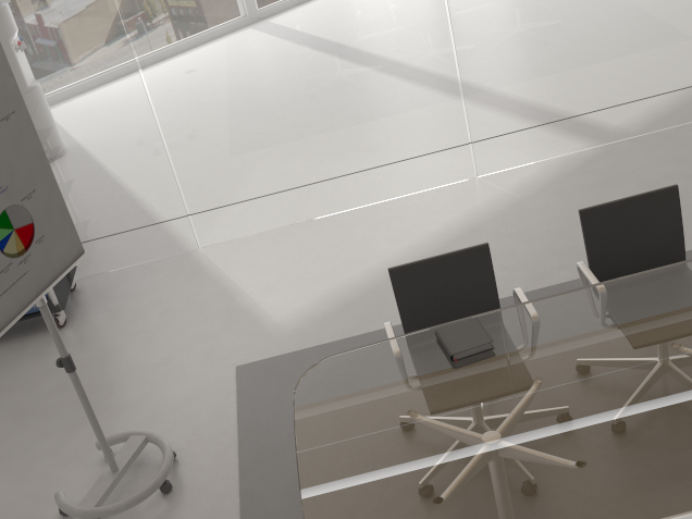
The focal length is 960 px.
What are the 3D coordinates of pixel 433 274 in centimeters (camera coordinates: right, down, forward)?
(36, 6, 392)

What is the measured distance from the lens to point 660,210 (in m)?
4.00

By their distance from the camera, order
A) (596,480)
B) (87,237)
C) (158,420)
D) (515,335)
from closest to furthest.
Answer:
(596,480)
(515,335)
(158,420)
(87,237)

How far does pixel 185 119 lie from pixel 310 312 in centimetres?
153

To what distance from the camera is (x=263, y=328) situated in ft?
17.3

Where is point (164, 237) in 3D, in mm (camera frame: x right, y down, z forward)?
(-1180, -142, 6284)

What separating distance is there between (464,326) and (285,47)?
287 cm

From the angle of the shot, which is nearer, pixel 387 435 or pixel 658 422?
pixel 658 422

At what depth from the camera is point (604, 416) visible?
2.96 meters

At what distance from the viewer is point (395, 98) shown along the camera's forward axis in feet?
19.8

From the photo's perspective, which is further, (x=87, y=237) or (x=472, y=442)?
(x=87, y=237)

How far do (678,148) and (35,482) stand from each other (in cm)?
424

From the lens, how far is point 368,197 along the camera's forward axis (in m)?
6.32

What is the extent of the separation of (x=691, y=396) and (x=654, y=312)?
1.57ft

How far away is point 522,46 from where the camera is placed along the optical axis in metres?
5.98

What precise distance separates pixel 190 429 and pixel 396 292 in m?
1.36

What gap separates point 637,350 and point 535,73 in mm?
3224

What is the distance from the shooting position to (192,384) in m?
4.96

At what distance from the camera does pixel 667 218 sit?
401 cm

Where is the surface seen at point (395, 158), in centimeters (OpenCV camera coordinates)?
(32, -65, 622)

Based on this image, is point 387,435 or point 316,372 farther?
point 316,372

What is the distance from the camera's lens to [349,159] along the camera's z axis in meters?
6.19

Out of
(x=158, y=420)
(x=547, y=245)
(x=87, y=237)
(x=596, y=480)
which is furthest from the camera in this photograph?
(x=87, y=237)
